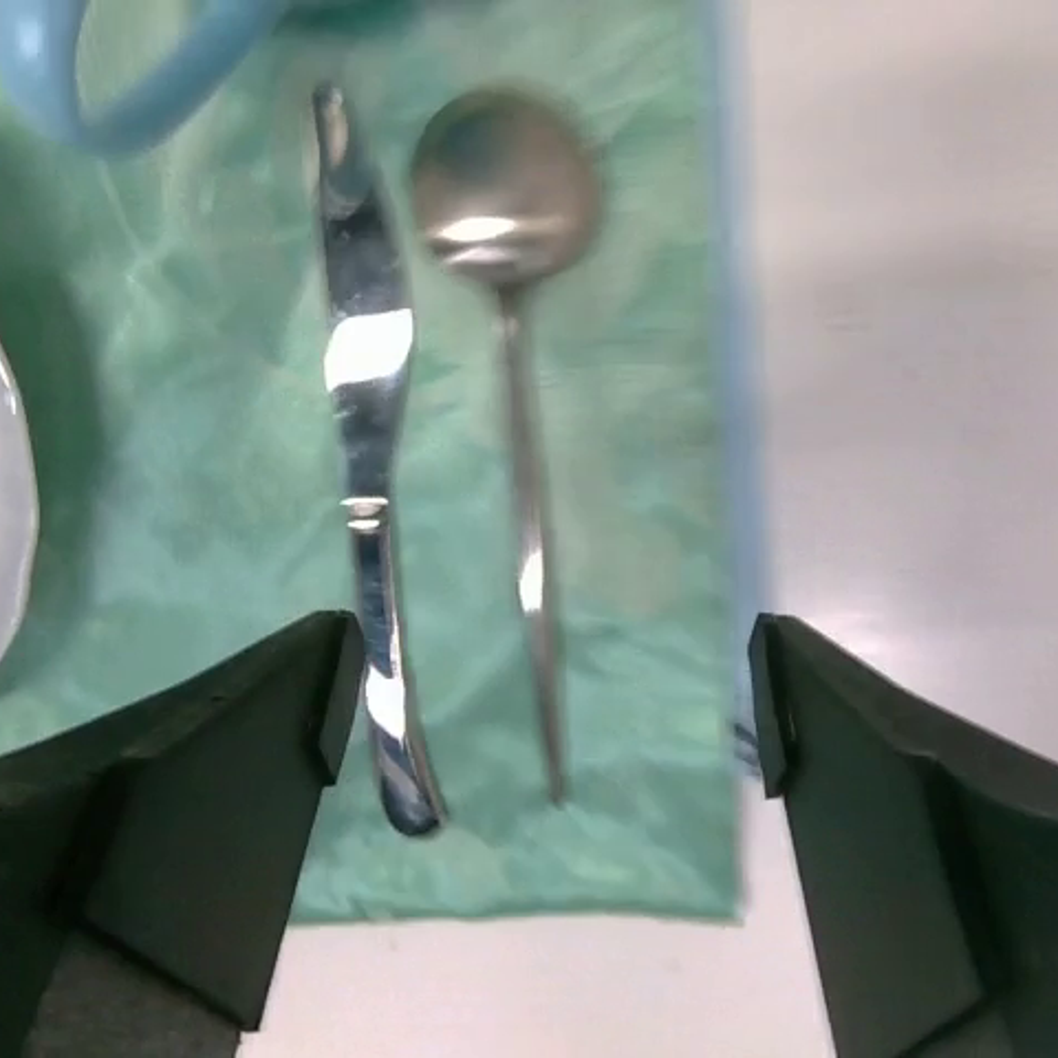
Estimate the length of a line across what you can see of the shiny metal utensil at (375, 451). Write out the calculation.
True size ≈ 20.7 cm
Edge pixels: (354, 120), (401, 832)
Size in pixels = sqrt((401 - 354)^2 + (832 - 120)^2) = 714 px
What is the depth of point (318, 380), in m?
0.232
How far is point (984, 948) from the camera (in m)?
0.067
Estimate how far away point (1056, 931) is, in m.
0.056
